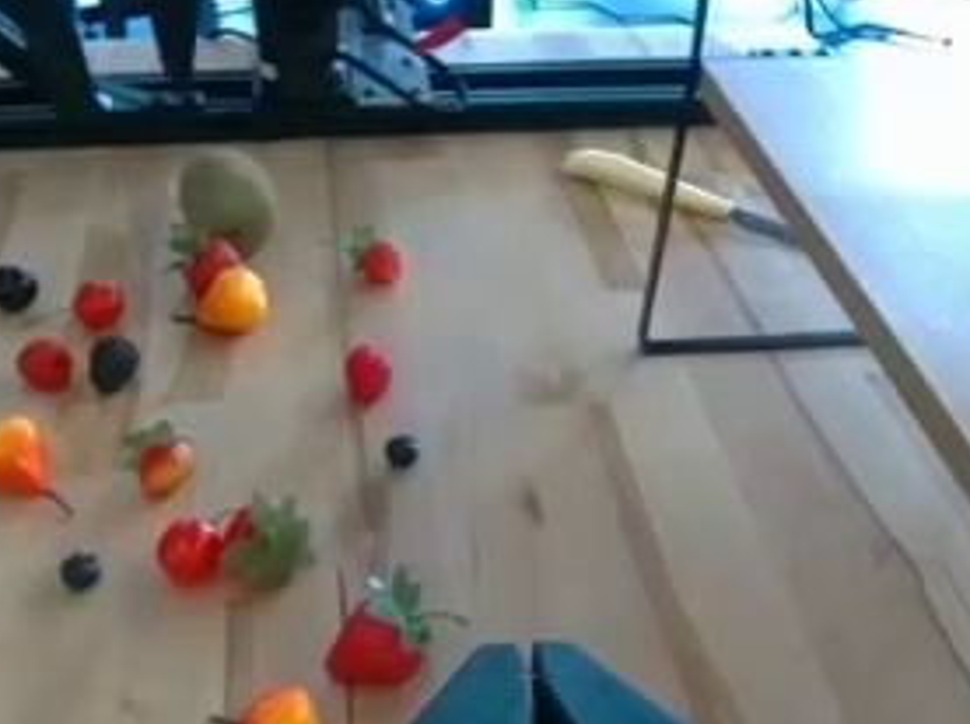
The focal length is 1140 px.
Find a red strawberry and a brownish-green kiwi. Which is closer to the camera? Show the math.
Red strawberry: pixel (365, 362), depth ≈ 52.9 cm
Brownish-green kiwi: pixel (225, 197), depth ≈ 61.0 cm
Comparison: 52.9 < 61.0
Answer: red strawberry
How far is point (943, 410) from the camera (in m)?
0.298
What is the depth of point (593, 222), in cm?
66.4
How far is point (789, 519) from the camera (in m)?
0.477
